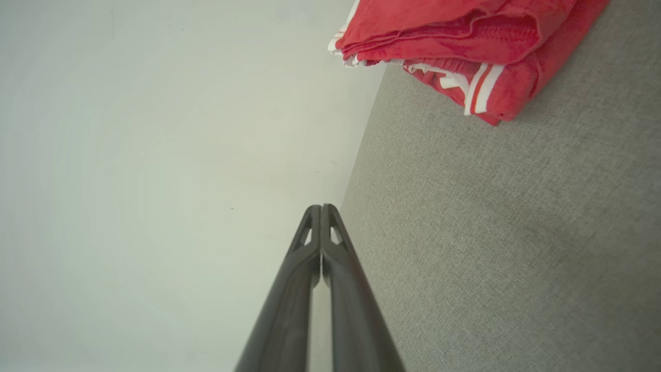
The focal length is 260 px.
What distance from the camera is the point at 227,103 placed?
508mm

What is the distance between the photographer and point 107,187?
0.526m

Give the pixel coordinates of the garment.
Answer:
(454, 31)

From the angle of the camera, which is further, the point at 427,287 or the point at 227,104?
the point at 227,104

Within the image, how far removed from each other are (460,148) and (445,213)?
57mm

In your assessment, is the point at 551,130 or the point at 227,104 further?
the point at 227,104

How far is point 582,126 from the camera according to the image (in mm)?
129

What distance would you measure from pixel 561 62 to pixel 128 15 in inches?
24.48

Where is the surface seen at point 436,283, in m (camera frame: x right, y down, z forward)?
(0.092, 0.067, 0.214)

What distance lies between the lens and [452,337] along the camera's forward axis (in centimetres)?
19.0

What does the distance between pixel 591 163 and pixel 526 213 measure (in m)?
0.041

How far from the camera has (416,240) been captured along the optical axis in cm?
25.1

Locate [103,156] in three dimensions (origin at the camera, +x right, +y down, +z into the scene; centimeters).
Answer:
(-47.1, -10.1, 50.9)

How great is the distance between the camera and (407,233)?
26.8cm

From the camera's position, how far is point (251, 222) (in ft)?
1.978

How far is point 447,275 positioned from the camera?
0.204 m

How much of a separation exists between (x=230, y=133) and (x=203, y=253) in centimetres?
30.0

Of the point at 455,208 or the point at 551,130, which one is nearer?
the point at 551,130
